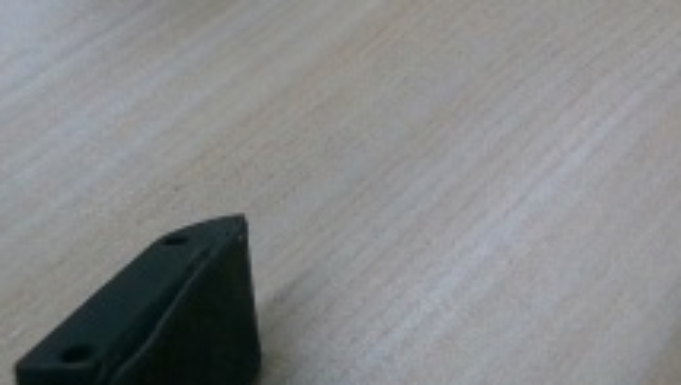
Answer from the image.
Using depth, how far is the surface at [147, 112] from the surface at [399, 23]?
Around 0.051 metres.
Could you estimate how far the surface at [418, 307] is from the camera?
Roughly 0.109 metres.
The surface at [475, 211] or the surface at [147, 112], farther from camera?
The surface at [147, 112] is the more distant one.
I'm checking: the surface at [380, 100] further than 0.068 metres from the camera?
yep
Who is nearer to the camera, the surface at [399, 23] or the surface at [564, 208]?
Should be the surface at [564, 208].
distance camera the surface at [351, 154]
Close to 0.125 metres.
